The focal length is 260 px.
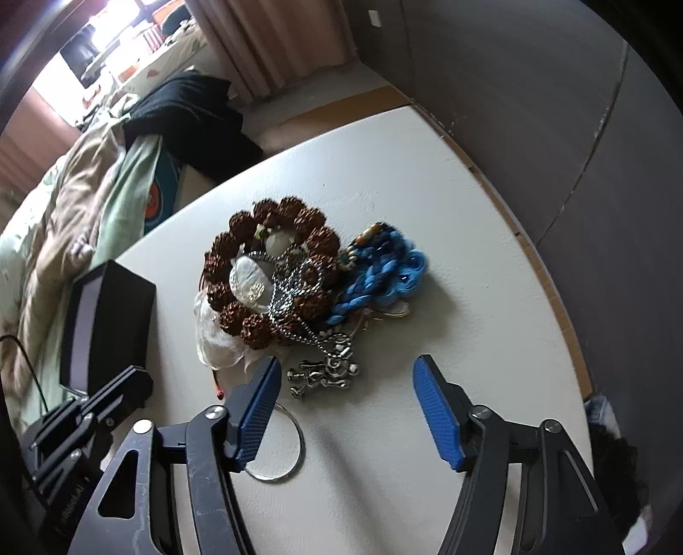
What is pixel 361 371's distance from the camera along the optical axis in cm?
13.1

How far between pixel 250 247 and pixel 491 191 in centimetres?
71.0

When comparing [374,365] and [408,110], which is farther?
[408,110]

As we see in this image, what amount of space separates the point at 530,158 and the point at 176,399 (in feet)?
2.29

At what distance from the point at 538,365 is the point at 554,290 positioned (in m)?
0.57

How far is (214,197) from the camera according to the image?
214 millimetres

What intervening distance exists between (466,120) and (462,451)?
2.686 feet

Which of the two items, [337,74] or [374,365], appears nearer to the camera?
[374,365]

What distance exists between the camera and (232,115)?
79.7cm

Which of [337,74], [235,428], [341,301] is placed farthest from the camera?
[337,74]

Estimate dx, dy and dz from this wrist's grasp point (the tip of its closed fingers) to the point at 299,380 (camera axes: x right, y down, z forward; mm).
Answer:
(-26, 11, 8)

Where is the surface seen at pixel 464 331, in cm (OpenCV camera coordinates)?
(5.9, 1.9, 12.2)

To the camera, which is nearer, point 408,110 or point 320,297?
point 320,297

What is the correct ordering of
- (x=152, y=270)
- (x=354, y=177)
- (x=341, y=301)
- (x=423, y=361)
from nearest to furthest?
(x=423, y=361)
(x=341, y=301)
(x=354, y=177)
(x=152, y=270)

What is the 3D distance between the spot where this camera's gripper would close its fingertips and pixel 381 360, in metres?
0.02

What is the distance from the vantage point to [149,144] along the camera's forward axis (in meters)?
0.44

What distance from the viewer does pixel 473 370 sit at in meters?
0.11

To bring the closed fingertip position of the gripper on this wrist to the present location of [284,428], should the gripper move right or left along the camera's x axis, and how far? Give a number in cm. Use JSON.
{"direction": "left", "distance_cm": 3.5}

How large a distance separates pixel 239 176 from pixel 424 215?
172 mm

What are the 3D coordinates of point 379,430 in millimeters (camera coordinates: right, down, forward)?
(17, 68, 118)

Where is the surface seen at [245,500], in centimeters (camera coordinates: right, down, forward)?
(-6.2, 12.8, 11.7)

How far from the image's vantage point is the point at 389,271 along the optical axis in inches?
4.92

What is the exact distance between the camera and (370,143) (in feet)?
0.60

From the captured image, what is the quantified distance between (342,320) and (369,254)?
3.6cm

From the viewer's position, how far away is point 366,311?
13.0 centimetres

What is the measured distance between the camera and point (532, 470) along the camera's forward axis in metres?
0.05

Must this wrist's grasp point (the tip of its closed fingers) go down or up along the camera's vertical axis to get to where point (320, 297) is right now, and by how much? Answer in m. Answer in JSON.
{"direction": "up", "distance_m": 0.035}
